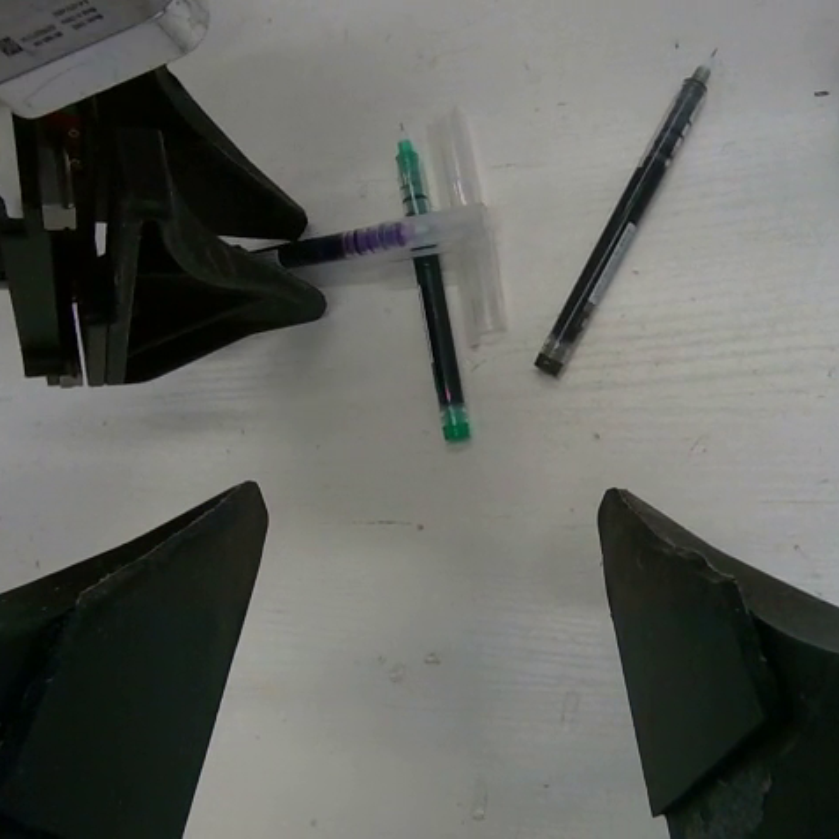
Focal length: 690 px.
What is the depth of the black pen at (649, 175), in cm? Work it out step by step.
Actual span ≈ 12.5 cm
Endpoints: (546, 372), (714, 51)
Span in the image = √((714 - 546)² + (372 - 51)²) = 362 px
Distance from the camera = focal length × actual span / span in the image = 690 × 12.5 / 362 = 23.8 cm
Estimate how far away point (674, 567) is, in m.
0.101
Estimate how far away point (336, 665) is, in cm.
26.3
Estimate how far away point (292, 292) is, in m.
0.241
